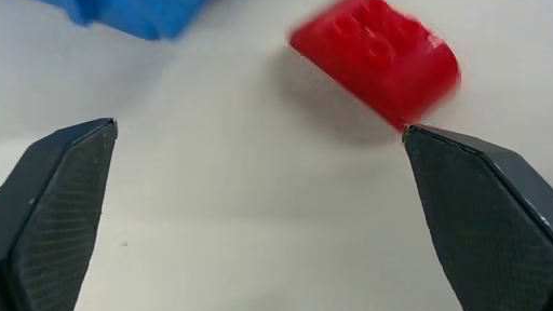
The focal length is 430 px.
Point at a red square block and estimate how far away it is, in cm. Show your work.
Position in the image: (374, 49)
Opposite edges: (325, 10), (439, 100)
Span in pixels = √((439 - 325)² + (100 - 10)²) = 145 px
True span ≈ 5.7 cm
Distance from the camera = focal length × true span / span in pixels = 430 × 5.7 / 145 = 16.9 cm
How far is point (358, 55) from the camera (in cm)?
15.9
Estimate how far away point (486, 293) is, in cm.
7.1
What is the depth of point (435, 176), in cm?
8.9
